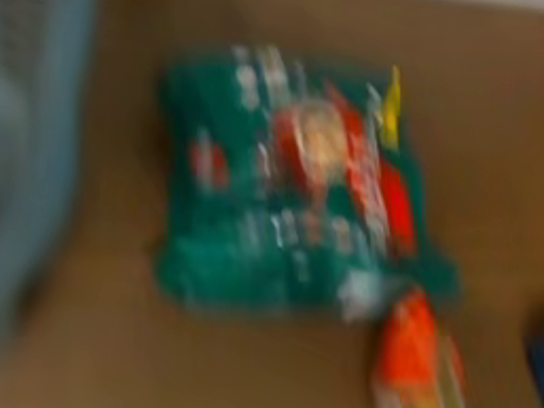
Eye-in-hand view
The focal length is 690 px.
How far does the point at (477, 358) lie from the point of view of this shot?
[A] 0.552 m [B] 0.333 m
Answer:
A
What is the distance between the point at (305, 311) and the point at (405, 261), measured point to point?
[A] 0.086 m [B] 0.061 m [C] 0.121 m [D] 0.043 m
Answer:
A
Estimate the camera's range to the point at (428, 292).
[A] 0.524 m [B] 0.791 m [C] 1.195 m
Answer:
A
